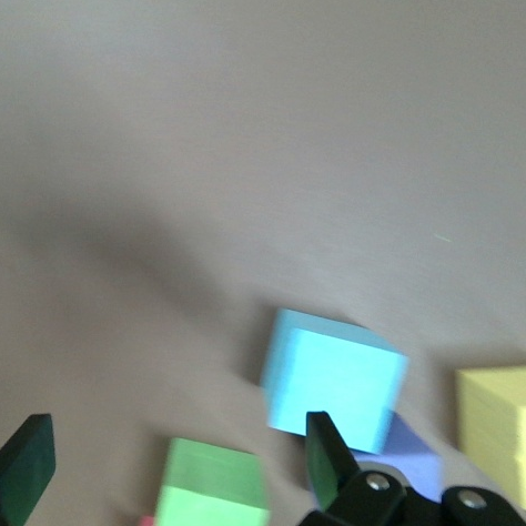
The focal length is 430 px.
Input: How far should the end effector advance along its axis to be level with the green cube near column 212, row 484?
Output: 7.9 centimeters
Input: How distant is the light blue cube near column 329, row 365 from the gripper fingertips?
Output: 10.0 centimeters
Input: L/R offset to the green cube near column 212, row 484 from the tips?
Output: Right: 1.4 centimeters
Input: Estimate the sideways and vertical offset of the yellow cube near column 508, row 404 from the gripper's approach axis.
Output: Right: 18.0 centimeters / down: 2.9 centimeters
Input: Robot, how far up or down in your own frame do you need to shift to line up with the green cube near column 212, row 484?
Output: Down: 8.1 centimeters
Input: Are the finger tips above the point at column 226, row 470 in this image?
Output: Yes
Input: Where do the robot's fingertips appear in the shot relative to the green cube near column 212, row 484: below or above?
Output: Above
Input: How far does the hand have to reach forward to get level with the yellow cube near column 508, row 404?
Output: 7.1 centimeters
